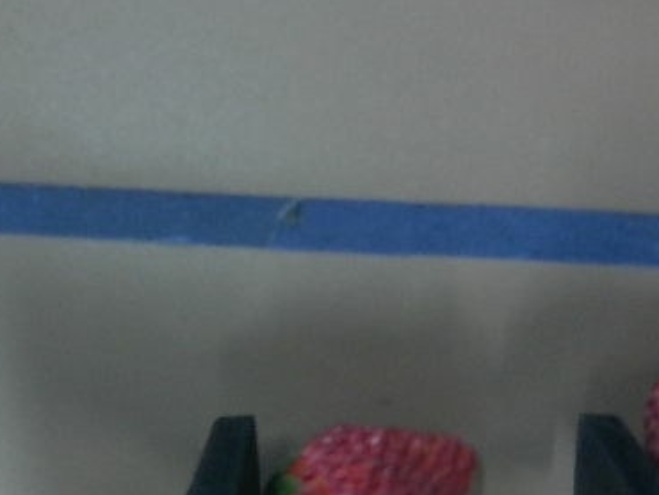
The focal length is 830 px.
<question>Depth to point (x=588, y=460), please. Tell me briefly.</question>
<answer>Point (x=588, y=460) lies at roughly 6 in from the camera.</answer>
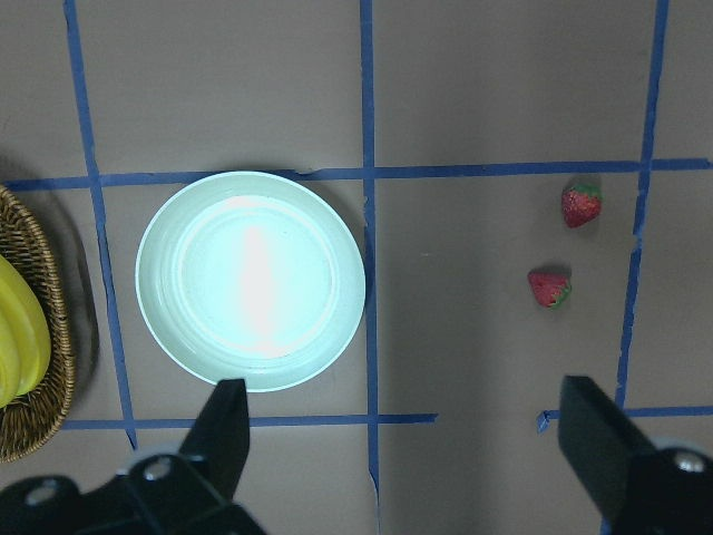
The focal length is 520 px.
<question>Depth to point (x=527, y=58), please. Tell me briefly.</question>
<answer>Point (x=527, y=58) lies at roughly 17 in from the camera.</answer>
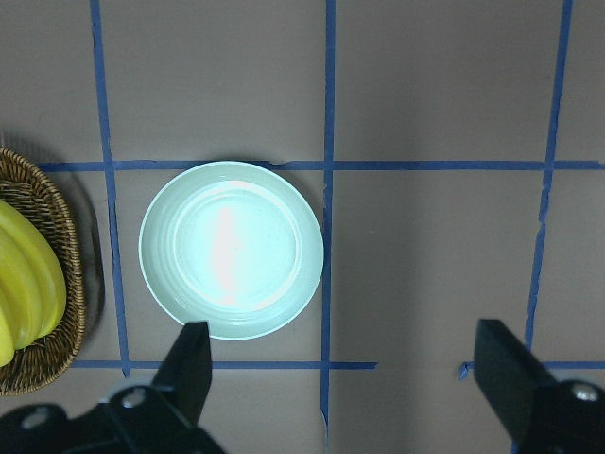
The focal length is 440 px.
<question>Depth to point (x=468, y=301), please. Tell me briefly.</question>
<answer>Point (x=468, y=301) lies at roughly 20 in from the camera.</answer>
